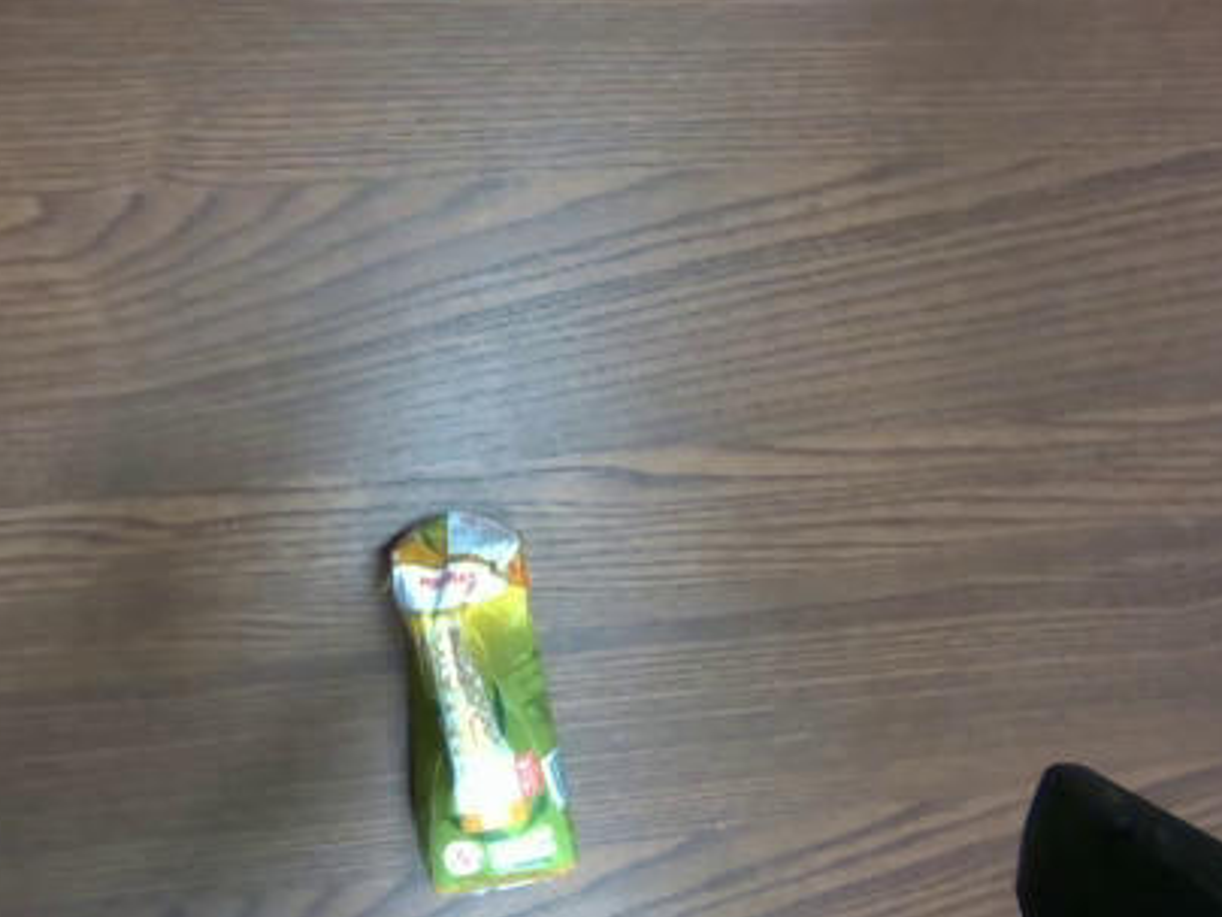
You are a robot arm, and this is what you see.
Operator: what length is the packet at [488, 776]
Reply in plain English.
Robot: About 141 millimeters, I think.
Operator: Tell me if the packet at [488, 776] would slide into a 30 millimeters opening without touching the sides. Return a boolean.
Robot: false
